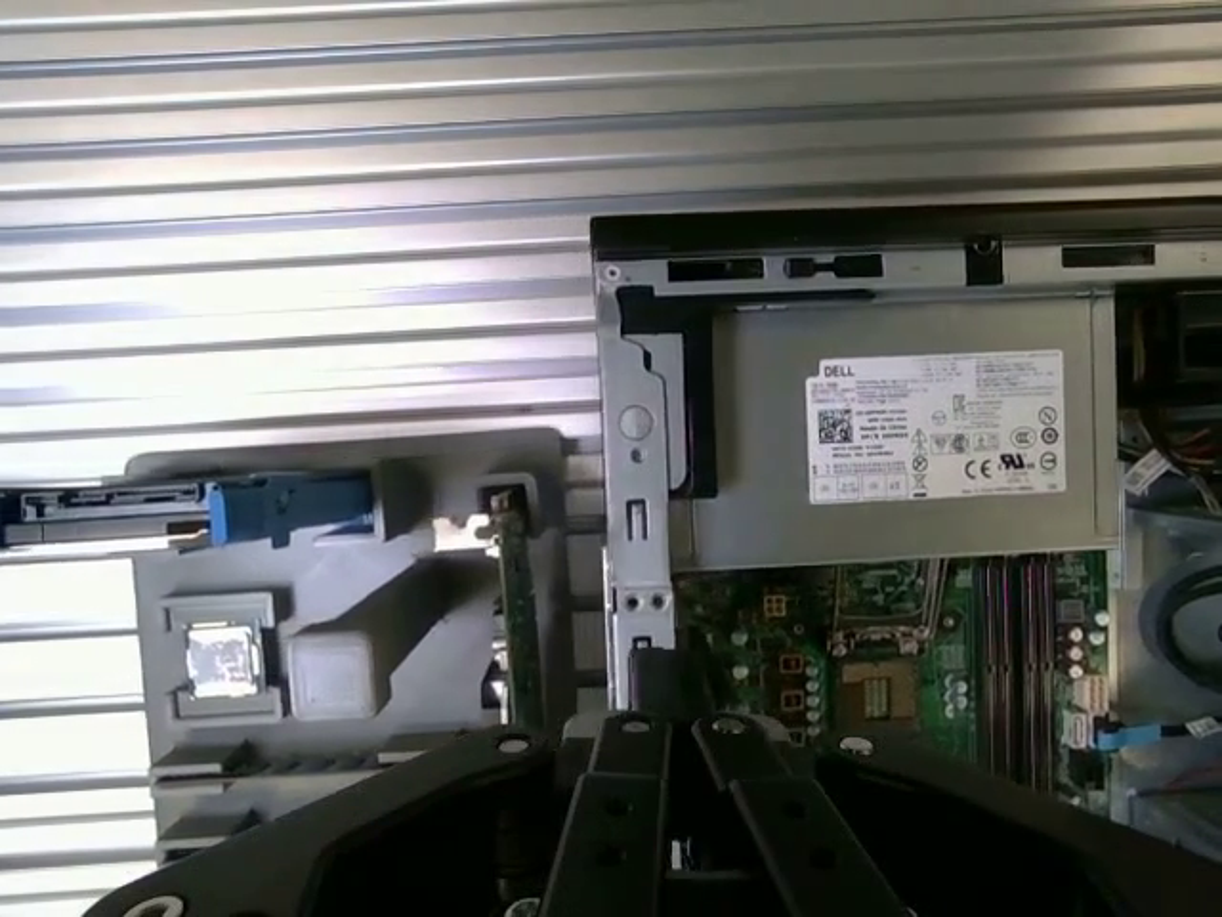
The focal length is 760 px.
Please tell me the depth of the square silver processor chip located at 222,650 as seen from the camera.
Roughly 36.3 cm.
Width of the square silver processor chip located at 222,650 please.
Roughly 3.5 cm.
